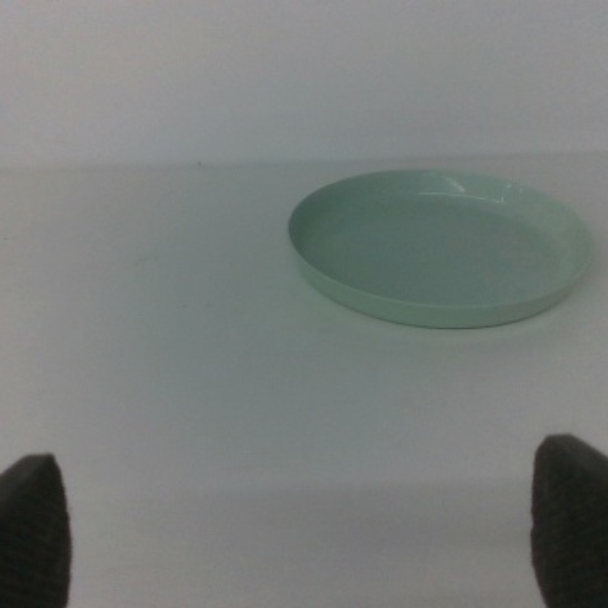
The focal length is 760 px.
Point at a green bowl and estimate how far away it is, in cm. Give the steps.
Position in the image: (441, 245)
Edges: (294, 249), (593, 249)
Apparent span = 593 − 294 = 299 px
Real span ≈ 18.4 cm
Distance from the camera = focal length × real span ÷ apparent span = 760 × 18.4 ÷ 299 = 46.8 cm
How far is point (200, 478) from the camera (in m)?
0.329
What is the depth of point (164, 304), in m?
0.450
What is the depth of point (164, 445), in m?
0.347
